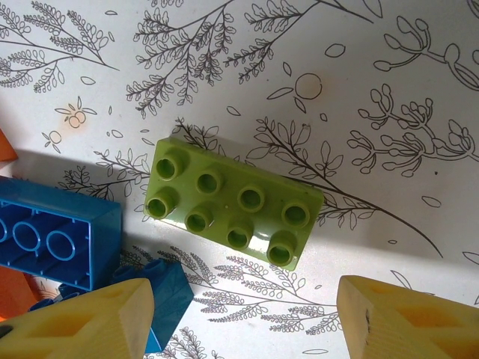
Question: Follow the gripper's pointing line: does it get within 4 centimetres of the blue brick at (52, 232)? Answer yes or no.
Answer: No

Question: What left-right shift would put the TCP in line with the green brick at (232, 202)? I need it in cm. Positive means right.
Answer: -0.4

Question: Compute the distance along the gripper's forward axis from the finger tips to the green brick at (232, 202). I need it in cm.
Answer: 2.3

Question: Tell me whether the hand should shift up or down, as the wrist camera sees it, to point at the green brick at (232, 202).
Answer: up

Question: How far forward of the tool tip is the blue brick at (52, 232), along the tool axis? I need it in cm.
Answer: 2.5

